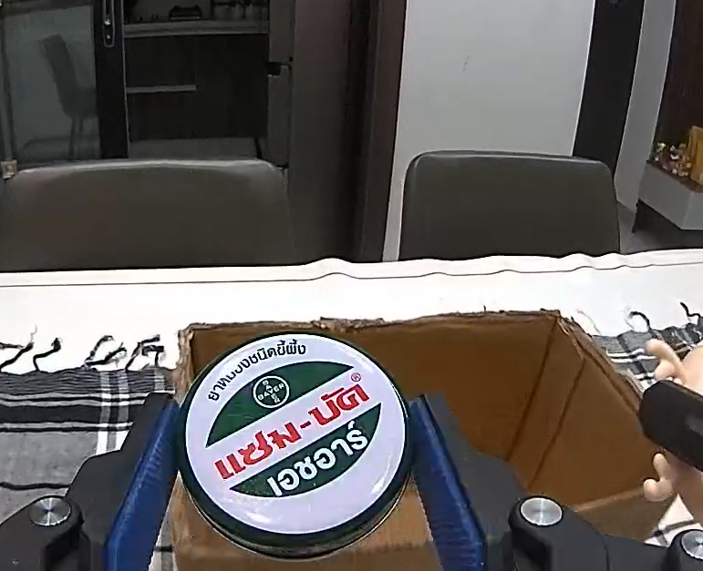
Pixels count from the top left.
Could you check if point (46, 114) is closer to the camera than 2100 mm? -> yes
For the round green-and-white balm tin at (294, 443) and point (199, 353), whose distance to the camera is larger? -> point (199, 353)
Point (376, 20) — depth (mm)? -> 1311
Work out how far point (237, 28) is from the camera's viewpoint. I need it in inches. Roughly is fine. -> 114
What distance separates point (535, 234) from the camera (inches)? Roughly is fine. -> 31
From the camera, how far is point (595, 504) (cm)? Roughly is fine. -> 21
